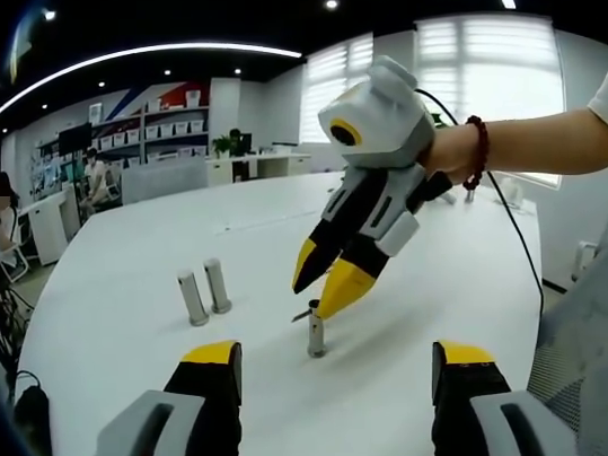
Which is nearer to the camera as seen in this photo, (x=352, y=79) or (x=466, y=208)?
(x=466, y=208)

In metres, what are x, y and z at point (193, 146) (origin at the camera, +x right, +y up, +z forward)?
(-2.400, 1.747, 4.520)

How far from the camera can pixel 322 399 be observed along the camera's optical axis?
0.527ft

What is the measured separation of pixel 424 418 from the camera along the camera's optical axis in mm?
127

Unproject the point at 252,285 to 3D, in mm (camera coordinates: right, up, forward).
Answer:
(-74, -79, 324)

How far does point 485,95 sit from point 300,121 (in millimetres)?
3325

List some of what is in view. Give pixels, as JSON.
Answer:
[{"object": "thin cotter pin", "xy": [300, 316]}]

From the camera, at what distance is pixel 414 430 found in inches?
4.67

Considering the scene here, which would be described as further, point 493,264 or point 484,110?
point 484,110

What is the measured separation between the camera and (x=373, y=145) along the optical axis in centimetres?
15.7

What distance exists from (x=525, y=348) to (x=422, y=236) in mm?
354

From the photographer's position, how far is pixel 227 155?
3.28 meters

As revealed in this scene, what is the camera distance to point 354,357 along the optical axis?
0.666ft

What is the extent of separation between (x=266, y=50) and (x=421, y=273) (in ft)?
14.48

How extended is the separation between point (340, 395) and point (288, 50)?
4663 mm

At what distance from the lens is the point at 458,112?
6.242 feet

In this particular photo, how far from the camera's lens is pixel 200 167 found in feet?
3.41
